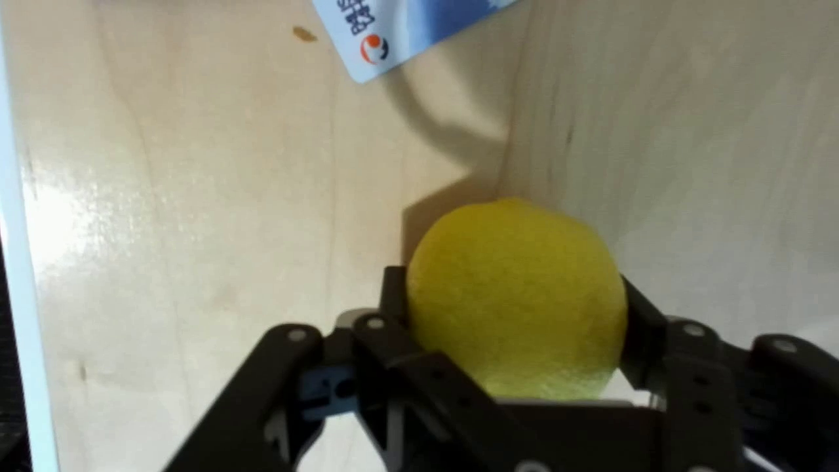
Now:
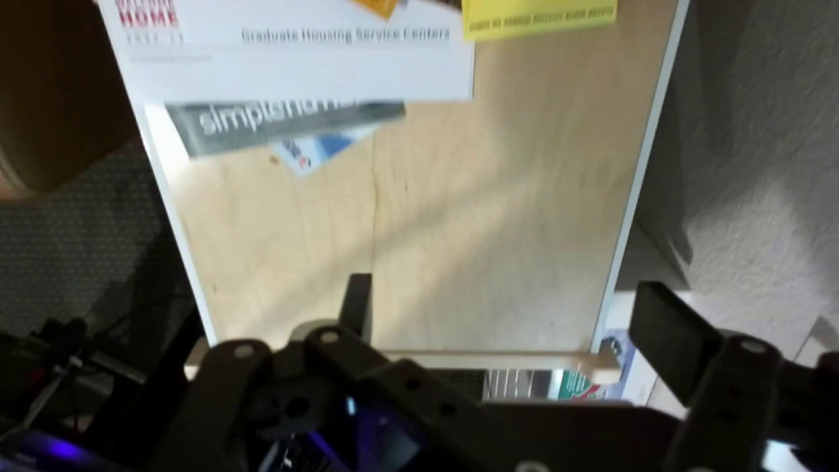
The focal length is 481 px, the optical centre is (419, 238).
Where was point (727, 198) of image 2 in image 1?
out of view
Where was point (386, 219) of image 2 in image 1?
hidden
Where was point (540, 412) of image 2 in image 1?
on the gripper
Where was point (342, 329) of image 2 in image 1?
on the gripper
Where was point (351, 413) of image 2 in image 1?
on the gripper
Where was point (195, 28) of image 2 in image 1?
out of view
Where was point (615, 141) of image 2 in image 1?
out of view
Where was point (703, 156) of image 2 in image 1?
out of view
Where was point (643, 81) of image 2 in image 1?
out of view
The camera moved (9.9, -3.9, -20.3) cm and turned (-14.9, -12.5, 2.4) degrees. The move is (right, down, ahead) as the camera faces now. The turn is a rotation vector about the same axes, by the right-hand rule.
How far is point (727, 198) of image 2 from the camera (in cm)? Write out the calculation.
Same point in image 1: out of view, so can't triangulate
Depth ≈ 43.4 cm
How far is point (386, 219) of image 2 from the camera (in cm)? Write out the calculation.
Same point in image 1: hidden, so can't triangulate
Depth ≈ 36.4 cm
